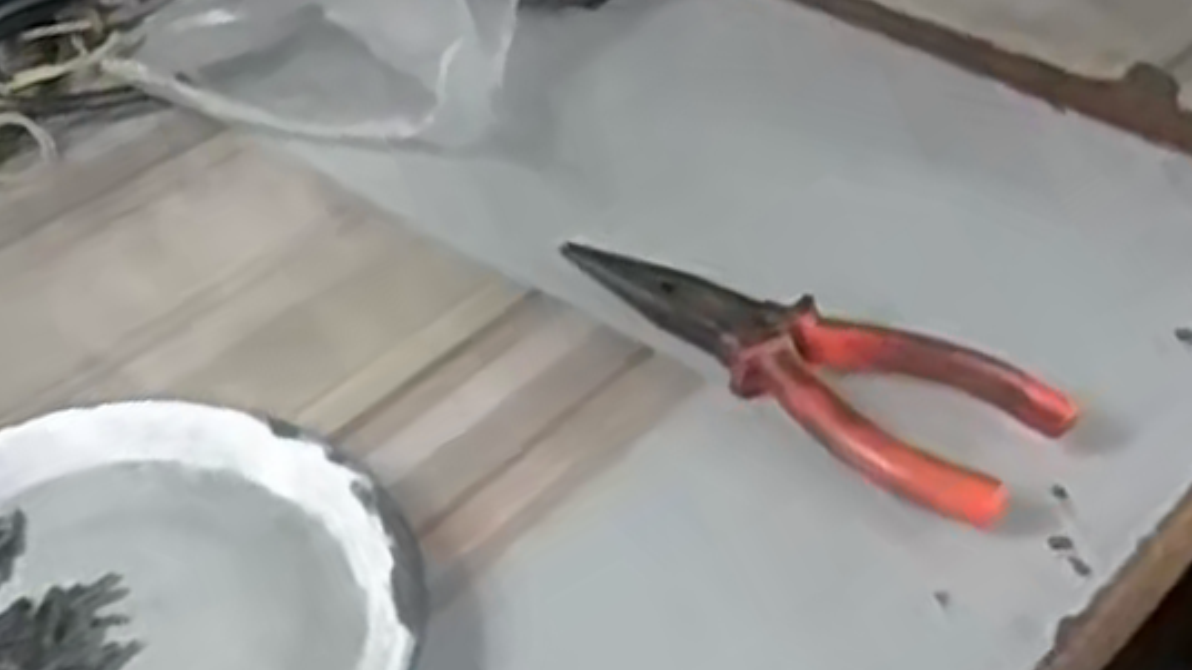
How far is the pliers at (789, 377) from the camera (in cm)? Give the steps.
Edges: (569, 245), (1056, 438)
True size parallel to the image plane ≈ 14.7 cm
Apparent size = √((1056 − 569)² + (438 − 245)²) = 524 px
Focal length ≈ 1660 px
Distance from the camera = focal length × true size / apparent size = 1660 × 14.7 / 524 = 46.6 cm
